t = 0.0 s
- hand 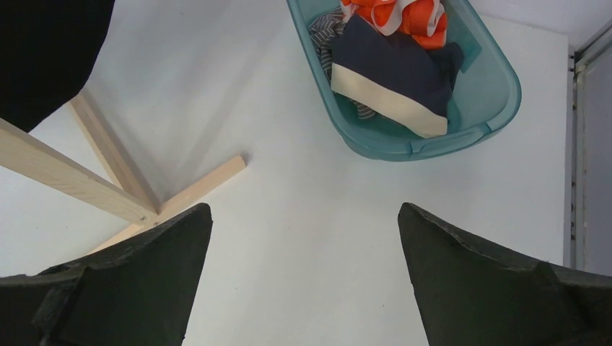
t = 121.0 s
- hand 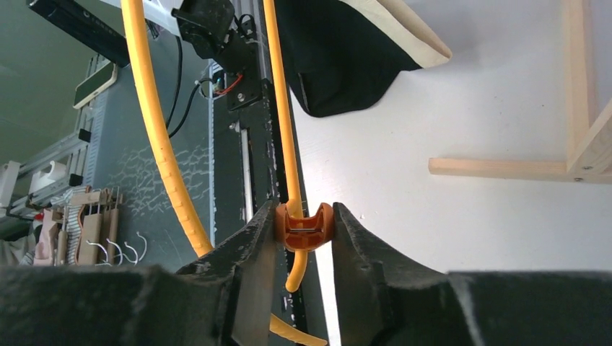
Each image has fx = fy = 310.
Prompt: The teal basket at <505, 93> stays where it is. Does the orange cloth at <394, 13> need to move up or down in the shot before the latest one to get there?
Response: Down

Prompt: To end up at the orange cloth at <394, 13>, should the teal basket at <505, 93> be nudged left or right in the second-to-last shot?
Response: Left

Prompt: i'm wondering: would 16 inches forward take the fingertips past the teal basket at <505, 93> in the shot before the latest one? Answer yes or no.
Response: Yes

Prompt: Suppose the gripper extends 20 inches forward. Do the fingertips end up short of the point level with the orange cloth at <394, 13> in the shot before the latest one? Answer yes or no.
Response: No

